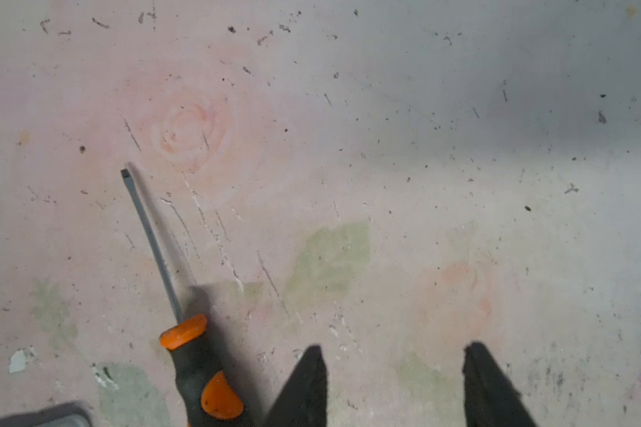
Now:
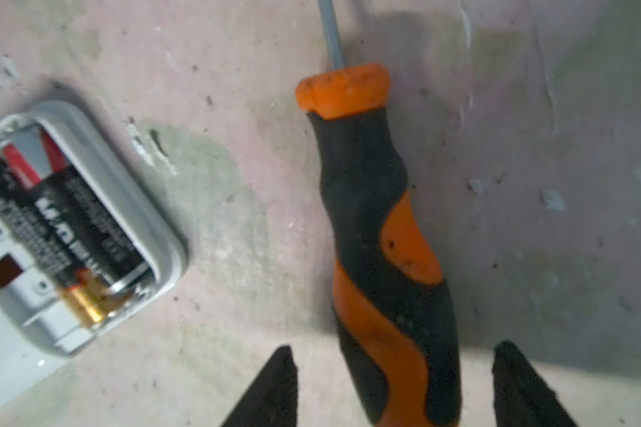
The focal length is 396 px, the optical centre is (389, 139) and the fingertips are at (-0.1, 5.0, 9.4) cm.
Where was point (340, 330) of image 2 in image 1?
out of view
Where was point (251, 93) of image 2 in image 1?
[150, 337]
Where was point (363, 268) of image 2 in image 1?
[196, 421]
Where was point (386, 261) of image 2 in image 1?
[204, 413]
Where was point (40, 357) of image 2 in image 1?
out of view
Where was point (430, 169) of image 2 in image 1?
[239, 355]
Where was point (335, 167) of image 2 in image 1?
[180, 371]
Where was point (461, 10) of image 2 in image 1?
[235, 277]
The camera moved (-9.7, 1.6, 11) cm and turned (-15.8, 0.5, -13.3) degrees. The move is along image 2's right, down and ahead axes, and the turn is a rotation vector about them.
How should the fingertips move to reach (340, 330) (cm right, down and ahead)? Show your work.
Match in image 1: out of view, so can't triangulate
Estimated depth ≈ 8.3 cm
Right of the camera ≈ -1.0 cm
Down from the camera ≈ 3.7 cm
From the fingertips = (right, down, depth) − fingertips = (-1.0, 3.7, 8.3) − (-0.1, 5.0, 9.4) = (-0.9, -1.3, -1.1) cm
Is that point where the fingertips would close? maybe
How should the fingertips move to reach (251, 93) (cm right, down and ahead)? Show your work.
Match in image 1: (150, 337)
Lens distortion: small
With the camera's turn undone = (150, 337) rotated by (15.8, -0.5, 13.3) degrees = (138, 161)
Parallax in x = 138 − 251 = -113 px
Pixels from centre = 138 − 389 = -251 px
Depth = (focal length × move right − pixels from centre × move ahead) / parallax = (396 × (-9.7) − (-251) × 11) / (-113) = (-3841.2 − (-2761)) / (-113) = -1080.2 / (-113) = 9.6 cm
Right of the camera = (x − centre x) × depth / focal length = (251 − 389) × 9.6 / 396 = -3.3 cm
Down from the camera = (y − centre y) × depth / focal length = (93 − 139) × 9.6 / 396 = -1.1 cm
From the fingertips = (right, down, depth) − fingertips = (-3.3, -1.1, 9.6) − (-0.1, 5.0, 9.4) = (-3.2, -6.1, 0.2) cm
Is that point where the fingertips would close? no
